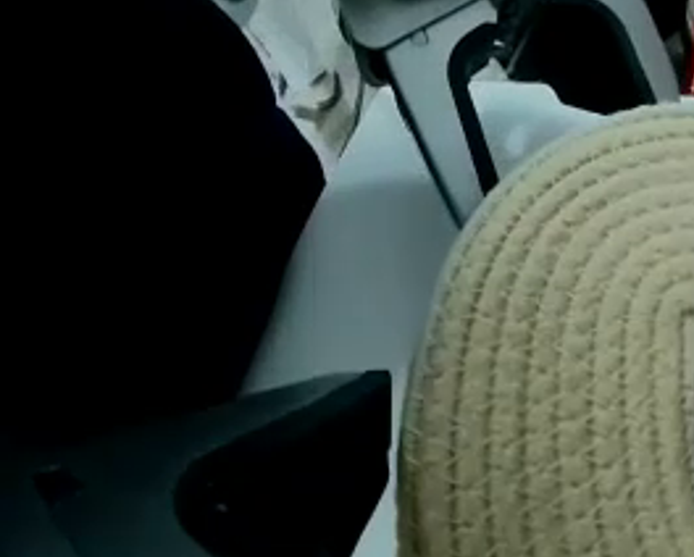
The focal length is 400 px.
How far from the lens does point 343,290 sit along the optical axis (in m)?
0.277

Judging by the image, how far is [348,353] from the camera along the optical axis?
0.258 metres

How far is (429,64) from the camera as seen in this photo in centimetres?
14.2

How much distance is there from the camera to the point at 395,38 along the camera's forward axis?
142 millimetres

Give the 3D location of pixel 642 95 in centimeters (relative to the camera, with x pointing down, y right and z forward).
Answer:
(-7.9, 12.4, 12.6)

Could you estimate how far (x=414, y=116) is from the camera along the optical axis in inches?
5.84

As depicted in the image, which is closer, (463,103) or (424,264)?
(463,103)

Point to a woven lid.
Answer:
(579, 395)

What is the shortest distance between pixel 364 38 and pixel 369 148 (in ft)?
0.559

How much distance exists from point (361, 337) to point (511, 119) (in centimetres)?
19.2

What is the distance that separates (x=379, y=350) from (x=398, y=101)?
5.90 inches

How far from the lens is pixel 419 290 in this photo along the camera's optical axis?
25.1cm

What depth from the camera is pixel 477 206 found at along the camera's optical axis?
0.144 m

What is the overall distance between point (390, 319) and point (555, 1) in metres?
0.200

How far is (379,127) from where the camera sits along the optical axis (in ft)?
1.056

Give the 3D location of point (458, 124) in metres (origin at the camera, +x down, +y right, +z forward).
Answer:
(-0.060, 0.041, 0.143)
